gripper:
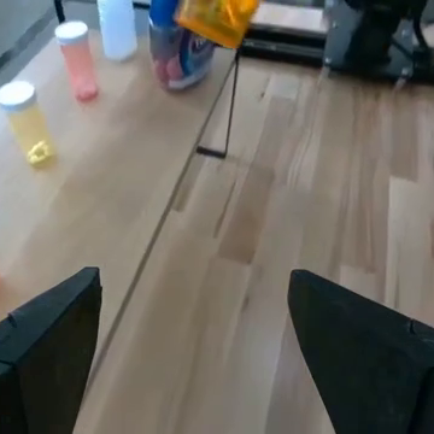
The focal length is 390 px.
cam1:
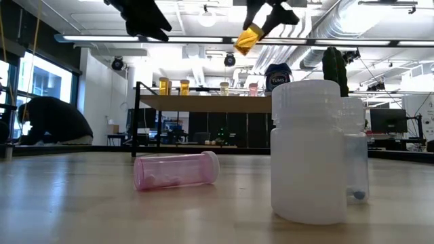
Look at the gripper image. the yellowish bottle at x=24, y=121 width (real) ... 0.9 inches.
